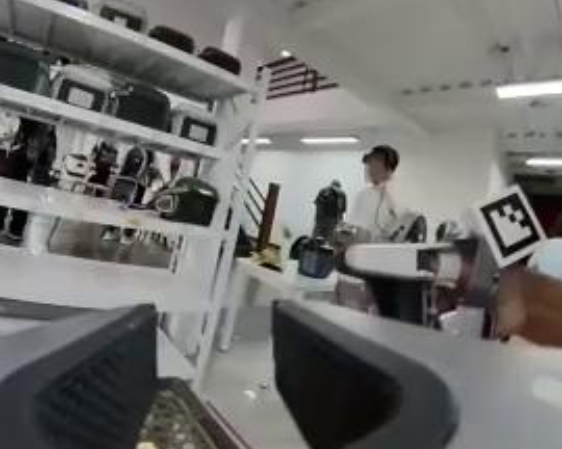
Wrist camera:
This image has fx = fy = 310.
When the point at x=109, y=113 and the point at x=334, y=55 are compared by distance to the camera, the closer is the point at x=109, y=113.
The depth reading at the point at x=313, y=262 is 2.39 m.
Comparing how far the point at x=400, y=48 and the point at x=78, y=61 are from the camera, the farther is the point at x=400, y=48.
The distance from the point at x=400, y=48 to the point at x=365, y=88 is 0.68 m.
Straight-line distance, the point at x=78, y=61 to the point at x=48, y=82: 0.48 m.
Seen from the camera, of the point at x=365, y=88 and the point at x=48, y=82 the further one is the point at x=365, y=88.
